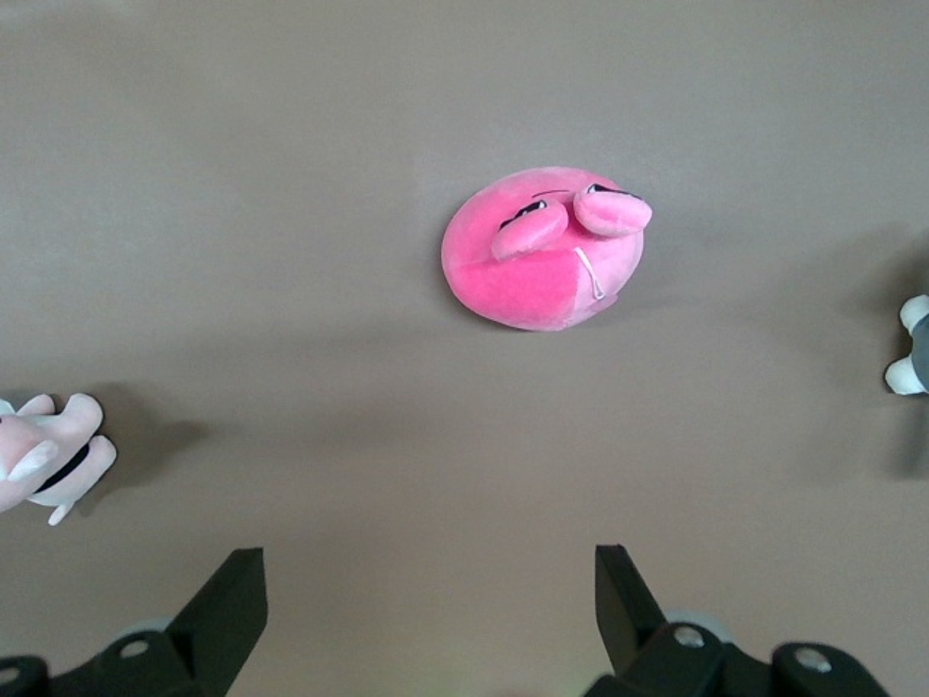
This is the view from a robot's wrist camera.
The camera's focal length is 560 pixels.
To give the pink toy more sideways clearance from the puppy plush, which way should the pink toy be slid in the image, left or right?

Right

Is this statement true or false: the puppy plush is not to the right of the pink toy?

True

